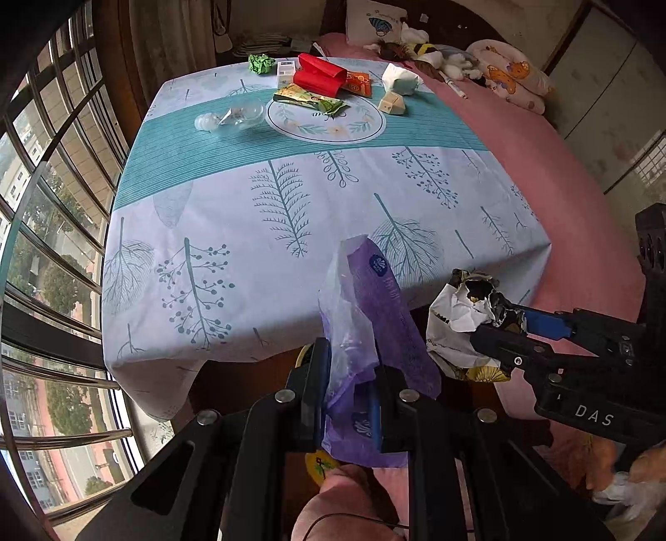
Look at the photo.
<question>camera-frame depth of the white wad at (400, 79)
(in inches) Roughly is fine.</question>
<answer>15 in, roughly.</answer>
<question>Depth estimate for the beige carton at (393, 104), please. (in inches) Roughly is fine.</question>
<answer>Roughly 14 in from the viewpoint.</answer>
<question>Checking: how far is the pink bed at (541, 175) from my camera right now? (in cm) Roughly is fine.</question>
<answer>About 72 cm from the camera.</answer>
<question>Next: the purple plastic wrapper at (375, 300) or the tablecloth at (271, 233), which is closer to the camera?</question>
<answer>The purple plastic wrapper, I think.</answer>
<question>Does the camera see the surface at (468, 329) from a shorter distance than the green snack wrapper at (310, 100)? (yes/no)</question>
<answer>Yes.</answer>
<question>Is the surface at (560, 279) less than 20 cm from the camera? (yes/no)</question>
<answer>No.</answer>
